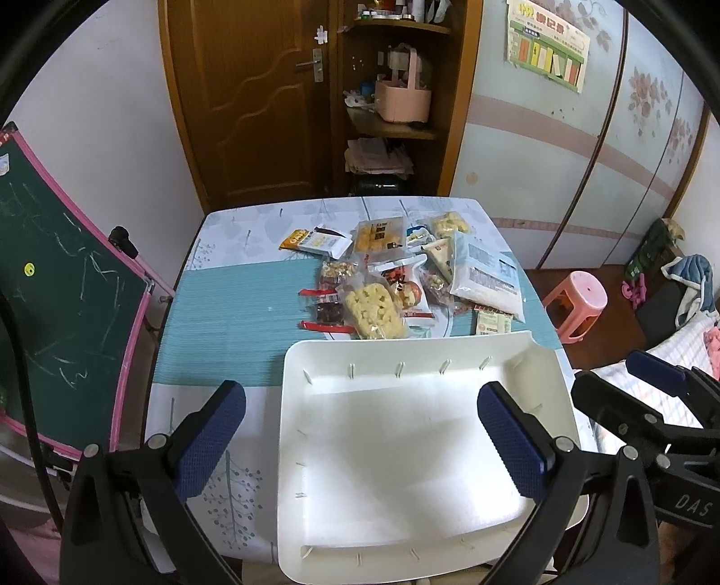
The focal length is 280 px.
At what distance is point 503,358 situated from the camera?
33.5 centimetres

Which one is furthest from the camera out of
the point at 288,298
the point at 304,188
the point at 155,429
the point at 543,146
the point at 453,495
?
the point at 304,188

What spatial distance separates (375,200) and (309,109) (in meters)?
0.997

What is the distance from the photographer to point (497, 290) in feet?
1.282

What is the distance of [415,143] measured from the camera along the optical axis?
3.415 ft

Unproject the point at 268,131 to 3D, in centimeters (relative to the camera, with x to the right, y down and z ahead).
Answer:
(-47.5, -92.4, 121.0)

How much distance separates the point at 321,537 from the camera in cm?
22.2

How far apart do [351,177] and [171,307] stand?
3.469 ft

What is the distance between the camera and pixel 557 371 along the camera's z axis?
259 millimetres

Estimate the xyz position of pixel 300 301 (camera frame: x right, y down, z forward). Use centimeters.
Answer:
(-8.8, -0.5, 41.5)

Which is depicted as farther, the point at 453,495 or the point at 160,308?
the point at 160,308

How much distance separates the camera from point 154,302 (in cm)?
98.2

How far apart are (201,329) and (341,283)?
0.229 metres

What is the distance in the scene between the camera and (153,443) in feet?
0.200

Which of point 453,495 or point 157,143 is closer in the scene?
point 453,495

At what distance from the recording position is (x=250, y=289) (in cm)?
42.7

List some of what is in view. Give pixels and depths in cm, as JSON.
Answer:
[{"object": "large pale-blue bag", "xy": [488, 276], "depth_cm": 39.8}, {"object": "table", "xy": [234, 306], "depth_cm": 40.7}]

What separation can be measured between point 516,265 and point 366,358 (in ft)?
1.225
